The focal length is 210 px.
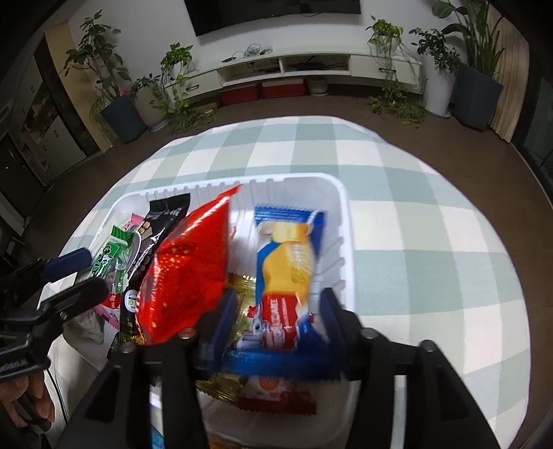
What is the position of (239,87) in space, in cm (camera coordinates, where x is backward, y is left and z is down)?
(-136.8, 30.1, -122.9)

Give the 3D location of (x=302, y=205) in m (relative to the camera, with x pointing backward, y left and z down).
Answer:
(-0.188, -0.023, -0.031)

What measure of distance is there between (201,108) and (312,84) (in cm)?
93.3

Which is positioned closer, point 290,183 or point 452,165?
point 290,183

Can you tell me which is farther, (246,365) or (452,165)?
(452,165)

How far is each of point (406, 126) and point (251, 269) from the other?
56.56 inches

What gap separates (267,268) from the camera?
11.7 centimetres

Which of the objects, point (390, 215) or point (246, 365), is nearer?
point (246, 365)

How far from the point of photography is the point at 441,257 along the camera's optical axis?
0.463 feet

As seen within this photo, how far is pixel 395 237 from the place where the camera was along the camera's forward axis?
0.522 feet

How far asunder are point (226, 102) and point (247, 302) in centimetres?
185.6

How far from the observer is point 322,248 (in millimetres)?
162

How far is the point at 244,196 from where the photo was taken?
0.193m

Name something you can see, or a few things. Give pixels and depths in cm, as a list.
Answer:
- checked tablecloth [432, 249]: 14.7 cm
- white basket [346, 221]: 14.6 cm

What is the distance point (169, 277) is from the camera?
0.319 feet

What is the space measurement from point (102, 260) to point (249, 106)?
64.91 inches

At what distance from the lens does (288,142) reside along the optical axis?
26.1 cm

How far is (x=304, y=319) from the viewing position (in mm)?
90
